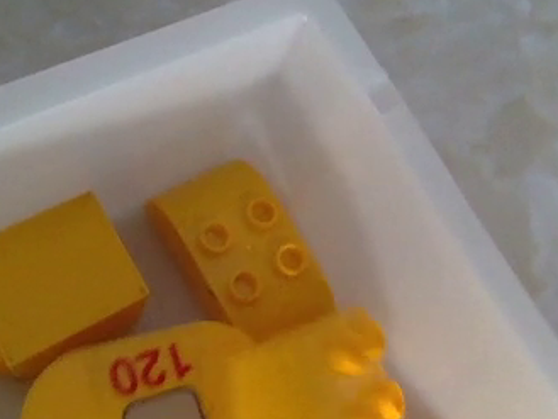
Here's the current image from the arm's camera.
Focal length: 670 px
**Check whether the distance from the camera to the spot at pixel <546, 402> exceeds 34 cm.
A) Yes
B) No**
B

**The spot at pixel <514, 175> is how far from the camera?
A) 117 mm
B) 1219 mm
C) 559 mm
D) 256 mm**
D

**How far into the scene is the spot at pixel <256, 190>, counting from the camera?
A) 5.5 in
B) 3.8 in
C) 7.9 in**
C

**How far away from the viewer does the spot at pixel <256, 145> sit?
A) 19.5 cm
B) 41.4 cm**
A

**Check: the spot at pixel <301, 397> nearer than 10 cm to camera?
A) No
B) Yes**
A

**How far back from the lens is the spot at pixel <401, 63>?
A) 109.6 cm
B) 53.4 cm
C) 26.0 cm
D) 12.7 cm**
C

